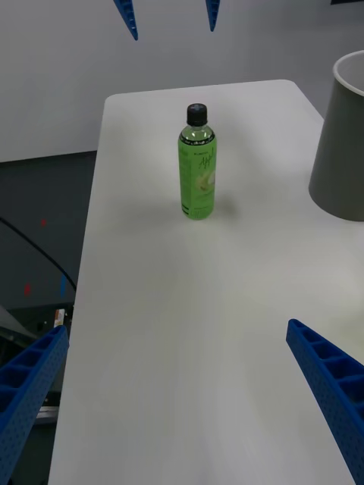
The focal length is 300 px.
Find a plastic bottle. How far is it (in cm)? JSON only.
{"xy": [197, 164], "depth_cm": 45.3}
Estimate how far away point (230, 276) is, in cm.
47.5
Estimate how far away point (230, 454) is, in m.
0.332
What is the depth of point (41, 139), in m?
1.901
